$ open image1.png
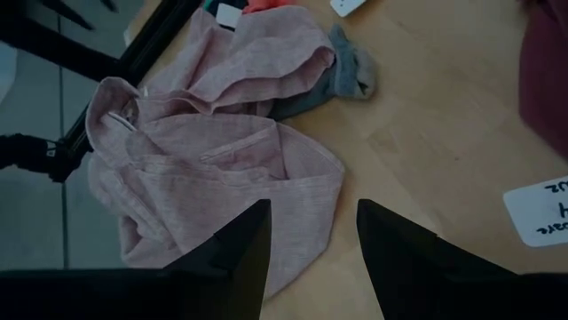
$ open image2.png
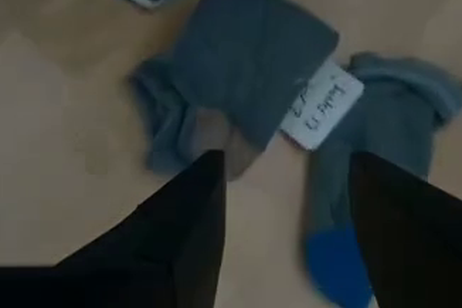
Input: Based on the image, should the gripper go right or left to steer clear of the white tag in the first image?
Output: left
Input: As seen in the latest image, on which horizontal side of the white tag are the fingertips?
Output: left
